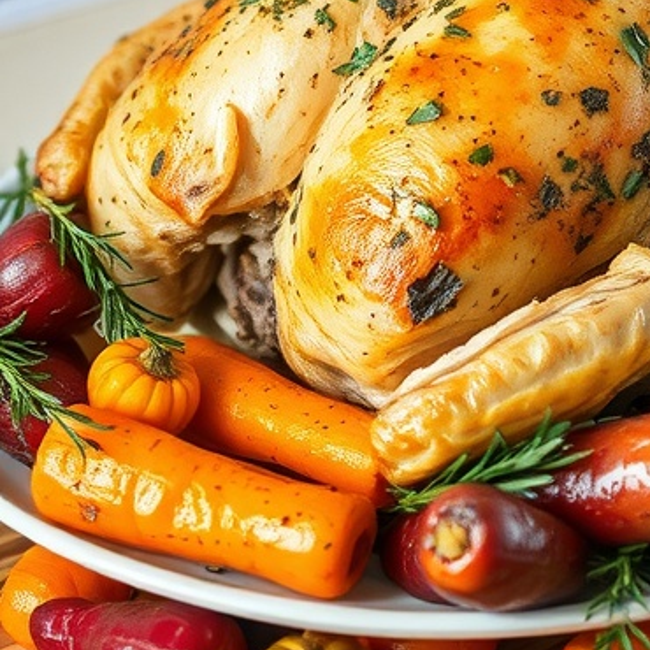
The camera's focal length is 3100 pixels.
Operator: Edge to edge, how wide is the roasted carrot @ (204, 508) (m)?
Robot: approx. 0.036m
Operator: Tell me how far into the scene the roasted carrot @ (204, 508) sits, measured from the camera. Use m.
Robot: approx. 1.028m
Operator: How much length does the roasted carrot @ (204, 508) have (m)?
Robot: approx. 0.115m
